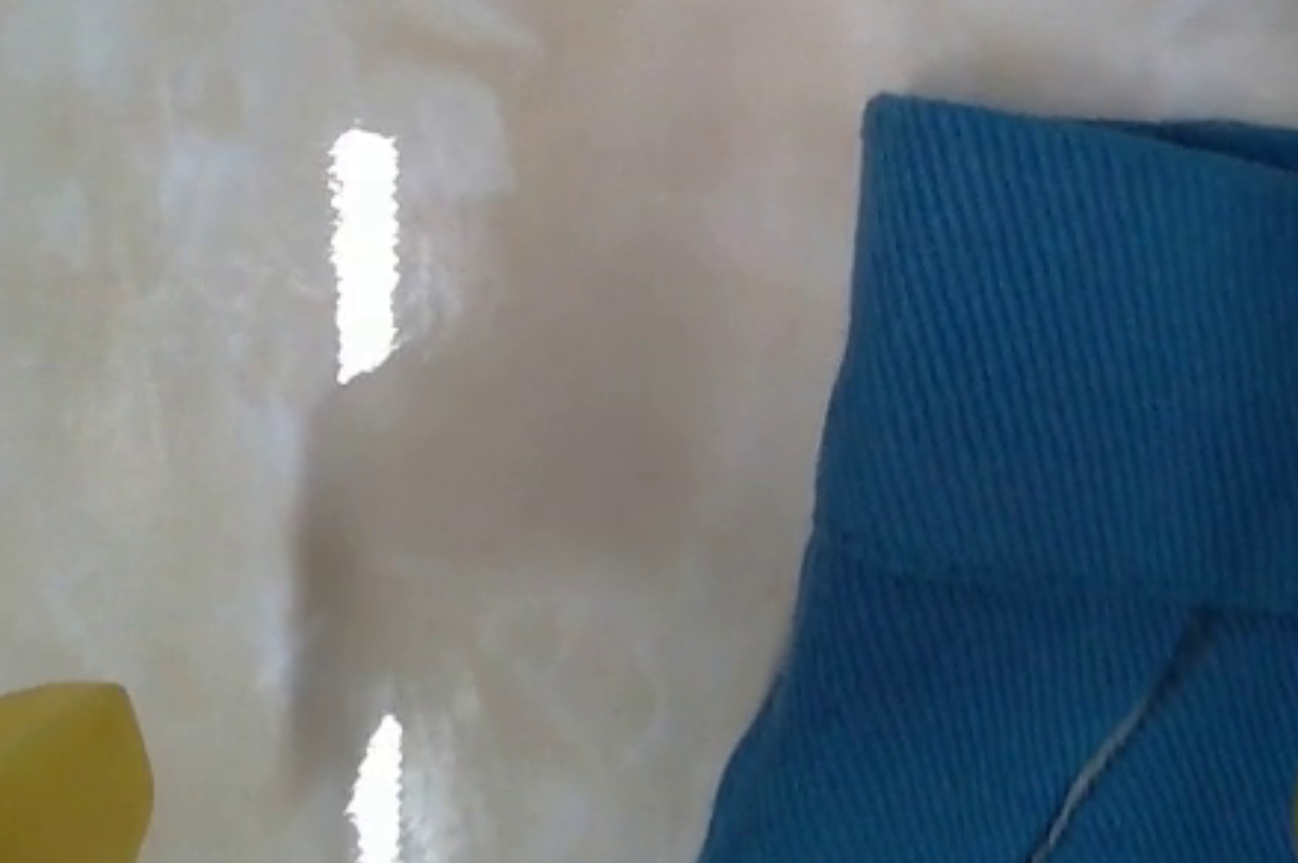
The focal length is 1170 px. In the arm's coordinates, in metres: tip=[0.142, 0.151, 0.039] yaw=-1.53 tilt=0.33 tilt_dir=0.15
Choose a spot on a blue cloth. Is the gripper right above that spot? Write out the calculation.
Blue cloth: pixel (1237, 427)
Where the gripper would land: (733, 614)
Offset right in the picture: about 0.046 m
Offset up in the picture: about 0.024 m
Picture right, in the arm's axes = (cos(yaw), sin(yaw)) = (cos(-1.53), sin(-1.53)) = (0.041, -0.999)
Picture up, in the arm's axes = (-sin(yaw), cos(yaw)) = (0.999, 0.041)
Move = offset right * picture right + offset up * picture up = 0.046 * (0.041, -0.999) + 0.024 * (0.999, 0.041) = (0.026, -0.045) m
New position = tip + move = (0.142, 0.151) + (0.026, -0.045) = (0.168, 0.106) m
Length of the move = sqrt(0.026^2 + (-0.045)^2) = 0.052 m
Lined up (within 0.02 m)? 0.052 >= 0.02, so no
